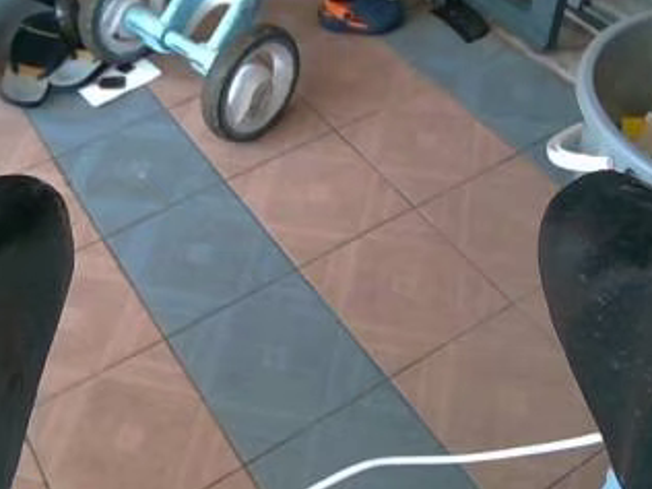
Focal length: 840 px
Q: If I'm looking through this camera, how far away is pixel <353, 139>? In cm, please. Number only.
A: 124
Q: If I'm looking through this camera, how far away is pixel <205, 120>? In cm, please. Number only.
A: 118
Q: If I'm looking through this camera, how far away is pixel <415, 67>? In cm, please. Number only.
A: 134
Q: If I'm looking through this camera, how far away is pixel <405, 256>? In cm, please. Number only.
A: 111
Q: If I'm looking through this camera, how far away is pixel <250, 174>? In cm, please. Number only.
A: 120
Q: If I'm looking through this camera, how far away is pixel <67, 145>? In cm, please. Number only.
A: 123
